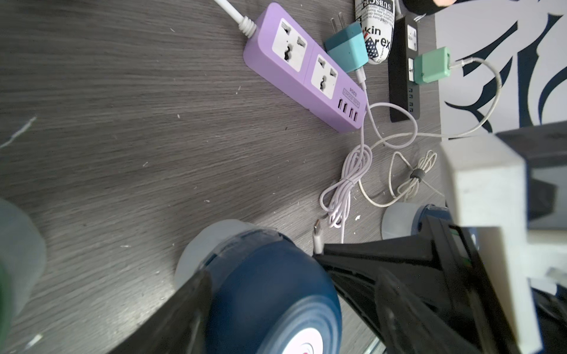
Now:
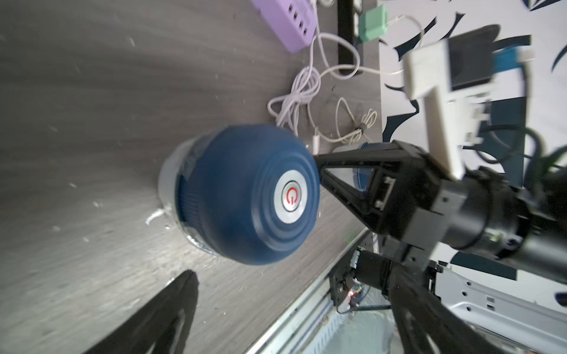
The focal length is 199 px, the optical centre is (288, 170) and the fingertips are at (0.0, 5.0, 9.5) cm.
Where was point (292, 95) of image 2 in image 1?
[343, 183]
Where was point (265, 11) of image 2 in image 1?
[315, 110]
